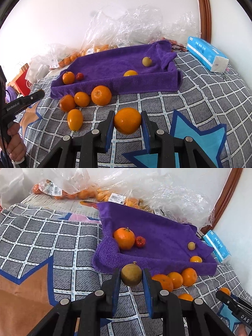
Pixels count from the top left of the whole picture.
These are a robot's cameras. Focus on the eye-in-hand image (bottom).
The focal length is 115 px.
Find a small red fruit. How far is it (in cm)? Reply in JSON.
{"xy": [140, 242], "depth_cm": 23.7}
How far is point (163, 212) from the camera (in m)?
0.41
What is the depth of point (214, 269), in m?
0.27
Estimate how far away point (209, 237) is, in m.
0.44
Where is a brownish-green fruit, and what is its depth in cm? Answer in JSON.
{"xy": [131, 275], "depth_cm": 10.7}
